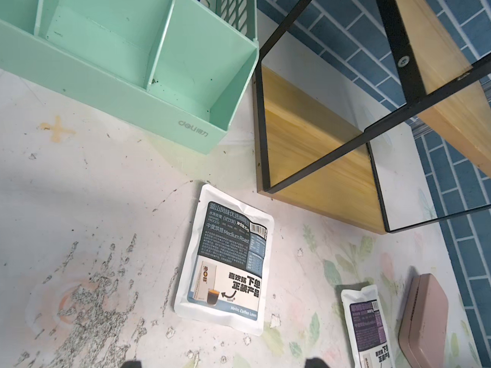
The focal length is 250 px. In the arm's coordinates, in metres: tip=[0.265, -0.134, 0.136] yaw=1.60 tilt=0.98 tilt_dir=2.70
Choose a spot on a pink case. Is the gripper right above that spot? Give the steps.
Pink case: pixel (421, 337)
Spot straight below the gripper: (130, 344)
Error right in the picture ≈ 0.412 m
Error up in the picture ≈ -0.007 m, after correcting for the viewing angle (in raw pixels, the point is above the landing spot)
Picture right, in the arm's axes = (cos(yaw), sin(yaw)) = (cos(1.60), sin(1.60)) = (-0.029, 1.000)
Picture up, in the arm's axes = (-sin(yaw), cos(yaw)) = (-1.000, -0.029)
Move = error right * picture right + error up * picture up = 0.412 * (-0.029, 1.000) + (-0.007) * (-1.000, -0.029) = (-0.005, 0.412) m
New position = tip + move = (0.265, -0.134) + (-0.005, 0.412) = (0.260, 0.278) m
Length of the move = sqrt((-0.005)^2 + 0.412^2) = 0.412 m
Lined up (within 0.02 m)? 0.412 >= 0.02, so no
